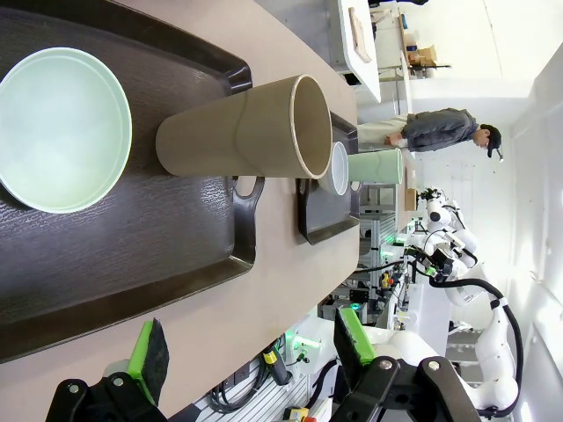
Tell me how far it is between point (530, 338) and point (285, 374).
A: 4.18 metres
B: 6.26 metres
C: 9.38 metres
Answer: A
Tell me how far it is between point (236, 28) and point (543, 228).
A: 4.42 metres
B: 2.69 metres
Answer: A
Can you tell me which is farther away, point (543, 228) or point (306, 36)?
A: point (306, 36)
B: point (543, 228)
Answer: B
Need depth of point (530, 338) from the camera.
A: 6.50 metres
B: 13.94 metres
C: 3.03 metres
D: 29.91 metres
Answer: C
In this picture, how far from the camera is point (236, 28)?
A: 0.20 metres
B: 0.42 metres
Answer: B
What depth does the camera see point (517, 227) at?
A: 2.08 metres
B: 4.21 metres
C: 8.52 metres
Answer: B
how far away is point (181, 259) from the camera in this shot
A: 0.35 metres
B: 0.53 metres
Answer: A
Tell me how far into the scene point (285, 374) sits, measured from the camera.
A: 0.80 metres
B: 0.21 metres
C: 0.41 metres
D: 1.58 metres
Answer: A
